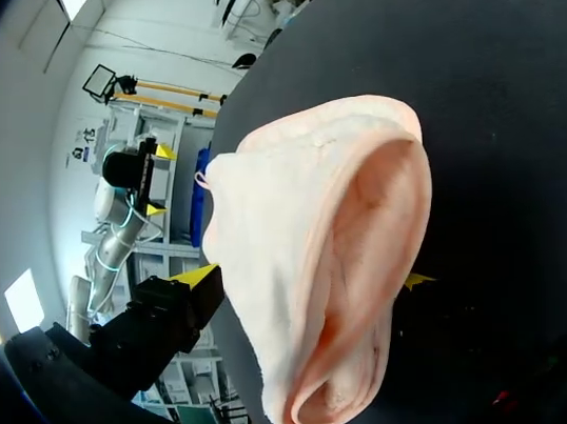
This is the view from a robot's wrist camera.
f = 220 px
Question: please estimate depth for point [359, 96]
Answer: 118 millimeters

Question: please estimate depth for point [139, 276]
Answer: 1873 millimeters

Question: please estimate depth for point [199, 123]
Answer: 1925 millimeters

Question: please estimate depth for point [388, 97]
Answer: 102 millimeters

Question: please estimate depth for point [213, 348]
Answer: 2123 millimeters

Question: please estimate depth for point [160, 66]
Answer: 1609 millimeters

